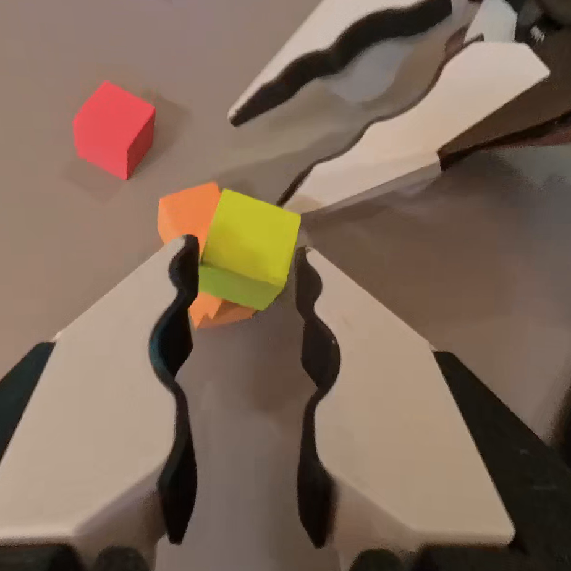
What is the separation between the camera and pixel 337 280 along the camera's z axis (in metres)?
0.12

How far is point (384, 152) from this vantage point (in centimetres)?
17.8

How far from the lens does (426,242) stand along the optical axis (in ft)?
0.86

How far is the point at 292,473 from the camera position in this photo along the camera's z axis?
203mm

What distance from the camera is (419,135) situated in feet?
0.57

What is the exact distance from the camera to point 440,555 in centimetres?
6.3

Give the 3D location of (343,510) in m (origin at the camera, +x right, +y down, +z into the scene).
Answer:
(0.008, 0.032, 0.070)

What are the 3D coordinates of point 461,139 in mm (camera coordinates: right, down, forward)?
(58, -48, 170)

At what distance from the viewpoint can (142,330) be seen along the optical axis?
9.6 cm

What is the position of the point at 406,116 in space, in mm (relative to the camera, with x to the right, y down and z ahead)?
(41, -59, 177)

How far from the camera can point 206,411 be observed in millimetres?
202

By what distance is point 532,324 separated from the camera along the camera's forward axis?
264 millimetres
